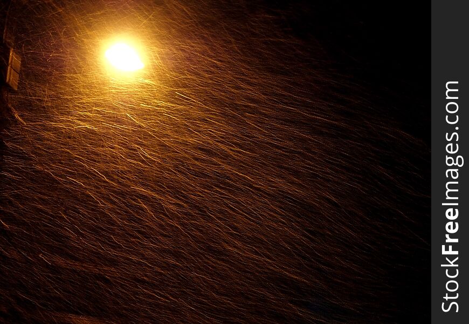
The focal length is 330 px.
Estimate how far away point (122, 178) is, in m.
3.689
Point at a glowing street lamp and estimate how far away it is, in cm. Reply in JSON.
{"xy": [124, 57], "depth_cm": 372.1}
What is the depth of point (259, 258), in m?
3.483
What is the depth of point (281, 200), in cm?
349.8
